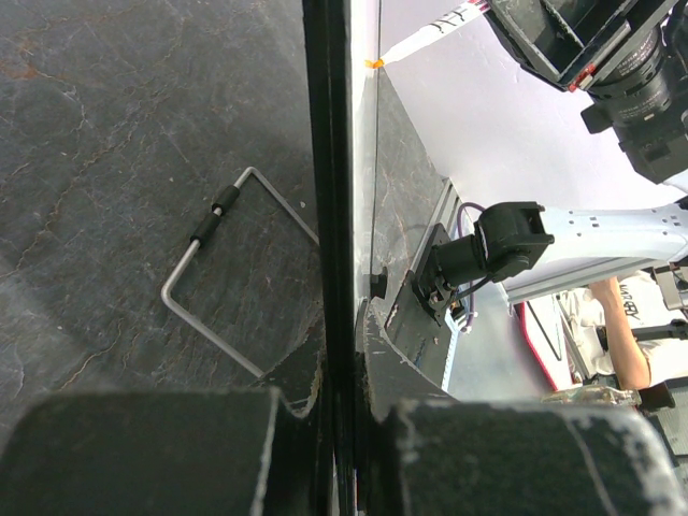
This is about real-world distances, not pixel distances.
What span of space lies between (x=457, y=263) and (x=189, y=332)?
402 mm

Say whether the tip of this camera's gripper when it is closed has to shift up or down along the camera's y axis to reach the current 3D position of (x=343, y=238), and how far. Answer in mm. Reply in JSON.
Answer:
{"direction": "up", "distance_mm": 23}

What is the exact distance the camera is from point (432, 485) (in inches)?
1.15

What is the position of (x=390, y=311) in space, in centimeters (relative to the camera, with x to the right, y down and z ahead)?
(4.3, 5.7, 45.8)

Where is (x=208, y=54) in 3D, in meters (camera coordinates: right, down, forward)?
(-0.117, -0.168, 0.343)

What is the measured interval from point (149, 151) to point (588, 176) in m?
0.747

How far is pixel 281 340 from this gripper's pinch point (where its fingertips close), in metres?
0.166

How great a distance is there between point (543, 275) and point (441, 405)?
939 millimetres

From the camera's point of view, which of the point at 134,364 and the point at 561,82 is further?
the point at 561,82

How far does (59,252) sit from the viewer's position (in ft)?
0.655

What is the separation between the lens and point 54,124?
0.713 feet

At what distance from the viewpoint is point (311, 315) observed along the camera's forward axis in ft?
1.125

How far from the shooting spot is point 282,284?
326 mm

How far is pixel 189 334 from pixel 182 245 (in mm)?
56

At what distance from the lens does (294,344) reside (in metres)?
0.314

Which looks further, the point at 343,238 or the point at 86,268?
the point at 86,268

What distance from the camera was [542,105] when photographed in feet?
2.372

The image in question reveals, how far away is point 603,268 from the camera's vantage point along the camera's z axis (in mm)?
813

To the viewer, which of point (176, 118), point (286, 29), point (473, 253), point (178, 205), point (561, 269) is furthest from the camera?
point (561, 269)

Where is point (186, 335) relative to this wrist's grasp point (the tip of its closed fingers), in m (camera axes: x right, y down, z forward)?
(-0.092, 0.025, 0.092)

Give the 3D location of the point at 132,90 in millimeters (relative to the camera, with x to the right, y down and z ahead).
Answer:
(-139, -107, 266)

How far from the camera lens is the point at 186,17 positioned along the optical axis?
1.097 feet

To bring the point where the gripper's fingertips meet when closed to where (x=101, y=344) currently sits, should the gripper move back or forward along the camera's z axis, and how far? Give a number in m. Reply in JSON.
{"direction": "forward", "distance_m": 0.052}

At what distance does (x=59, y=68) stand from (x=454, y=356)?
0.497 m

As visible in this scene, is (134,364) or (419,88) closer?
(134,364)

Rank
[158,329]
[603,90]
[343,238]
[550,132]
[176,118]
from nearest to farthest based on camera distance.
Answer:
[343,238] → [158,329] → [176,118] → [603,90] → [550,132]

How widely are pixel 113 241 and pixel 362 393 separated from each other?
19.9 centimetres
